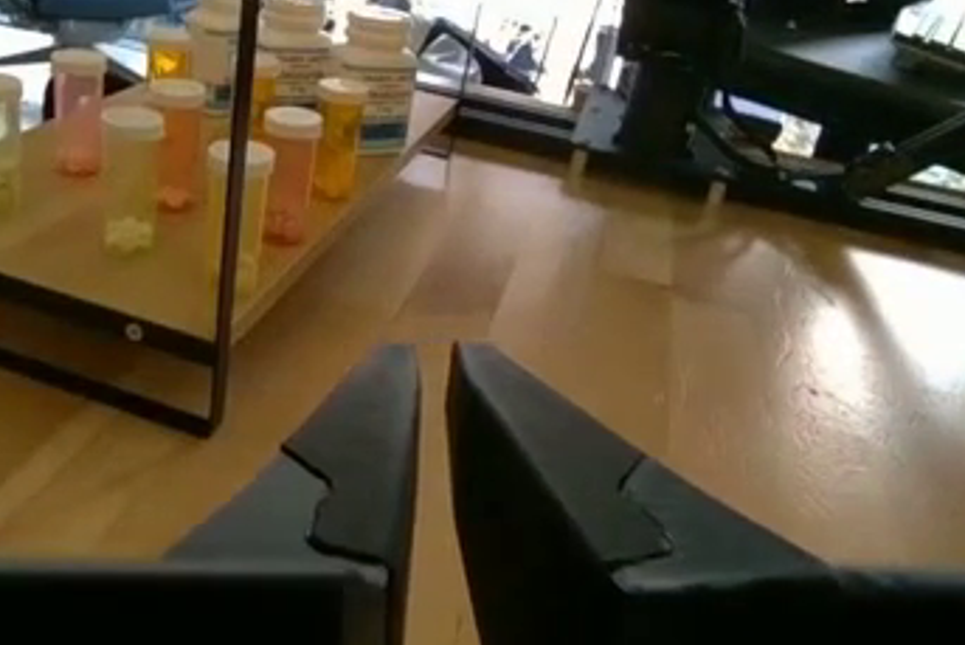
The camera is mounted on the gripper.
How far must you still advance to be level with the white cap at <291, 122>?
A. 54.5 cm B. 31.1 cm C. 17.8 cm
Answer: B
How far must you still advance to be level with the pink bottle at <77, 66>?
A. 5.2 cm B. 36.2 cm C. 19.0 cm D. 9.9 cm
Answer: B
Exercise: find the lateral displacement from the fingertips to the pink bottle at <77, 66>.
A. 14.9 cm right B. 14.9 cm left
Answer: B
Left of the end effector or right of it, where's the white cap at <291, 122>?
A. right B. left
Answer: B
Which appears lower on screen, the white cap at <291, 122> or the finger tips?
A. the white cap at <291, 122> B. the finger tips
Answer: B
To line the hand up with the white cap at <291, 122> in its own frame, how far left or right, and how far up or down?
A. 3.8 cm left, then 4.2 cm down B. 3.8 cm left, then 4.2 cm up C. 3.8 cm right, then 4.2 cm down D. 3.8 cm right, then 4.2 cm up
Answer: A
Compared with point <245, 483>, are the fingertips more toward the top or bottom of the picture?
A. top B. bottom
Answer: A
